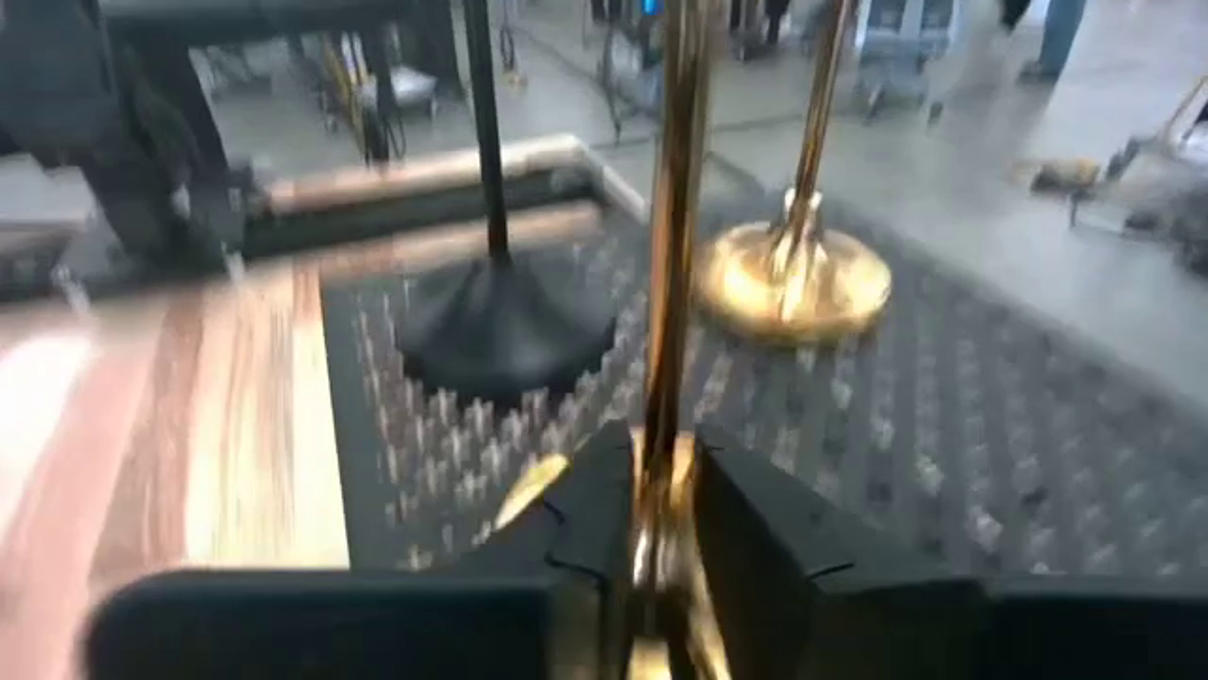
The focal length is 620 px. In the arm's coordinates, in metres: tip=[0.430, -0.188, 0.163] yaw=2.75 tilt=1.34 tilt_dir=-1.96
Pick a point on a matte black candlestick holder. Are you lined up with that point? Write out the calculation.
Matte black candlestick holder: pixel (504, 327)
Spot straight below the gripper: (655, 563)
Offset right in the picture ≈ -0.039 m
Offset up in the picture ≈ 0.065 m
Picture right, in the arm's axes = (cos(yaw), sin(yaw)) = (cos(2.75), sin(2.75)) = (-0.924, 0.382)
Picture up, in the arm's axes = (-sin(yaw), cos(yaw)) = (-0.382, -0.924)
Move = offset right × picture right + offset up × picture up = -0.039 × (-0.924, 0.382) + 0.065 × (-0.382, -0.924) = (0.011, -0.075) m
Goal = tip + move = (0.430, -0.188) + (0.011, -0.075) = (0.441, -0.263) m
Length of the move = √(0.011² + (-0.075)²) = 0.076 m
Lined up (within 0.02 m)? 0.076 ≥ 0.02, so no
